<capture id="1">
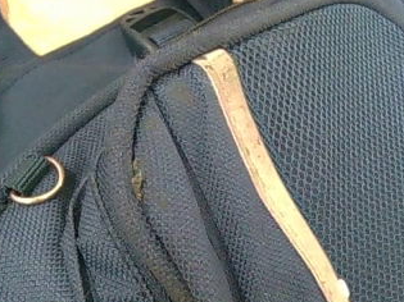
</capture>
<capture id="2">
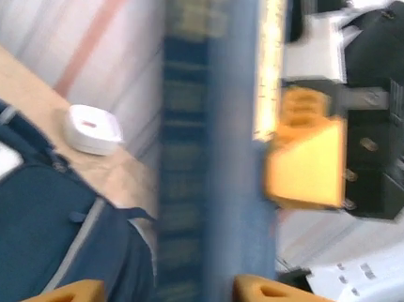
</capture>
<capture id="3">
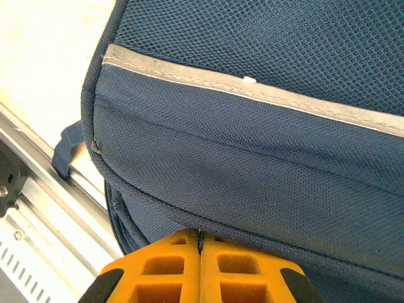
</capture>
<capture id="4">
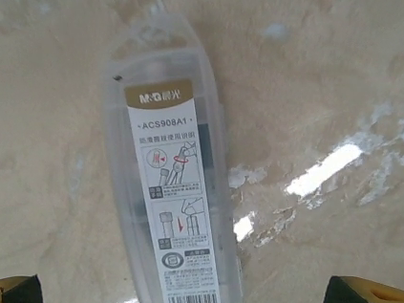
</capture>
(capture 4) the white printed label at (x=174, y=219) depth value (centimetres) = 15
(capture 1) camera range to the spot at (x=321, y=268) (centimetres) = 11
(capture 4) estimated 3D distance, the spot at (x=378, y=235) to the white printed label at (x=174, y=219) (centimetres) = 9
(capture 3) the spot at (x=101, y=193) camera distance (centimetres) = 23
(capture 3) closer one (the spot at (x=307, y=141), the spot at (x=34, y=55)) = spot at (x=307, y=141)
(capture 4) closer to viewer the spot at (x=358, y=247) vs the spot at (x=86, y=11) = spot at (x=86, y=11)
